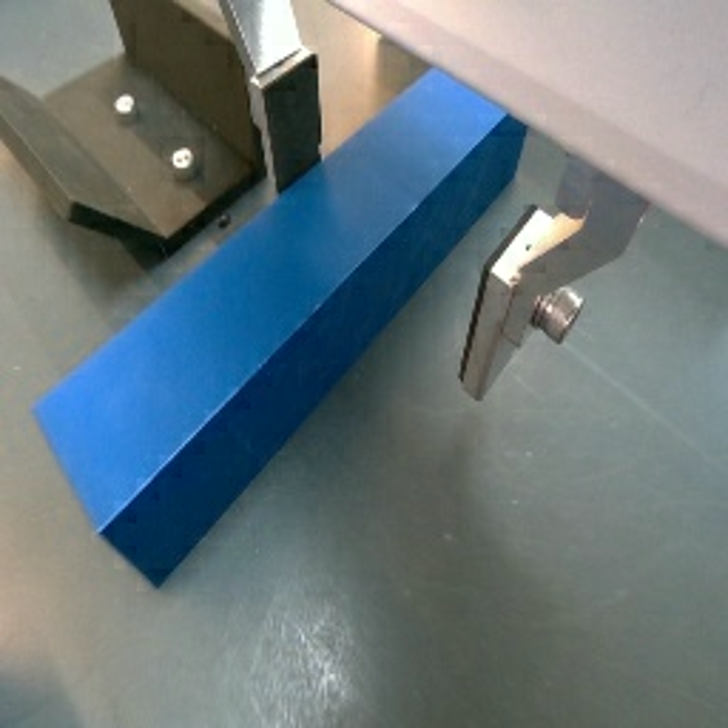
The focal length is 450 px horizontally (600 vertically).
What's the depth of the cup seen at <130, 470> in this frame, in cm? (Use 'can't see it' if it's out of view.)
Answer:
can't see it
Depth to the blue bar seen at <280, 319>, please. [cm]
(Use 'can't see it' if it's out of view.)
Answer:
12.8
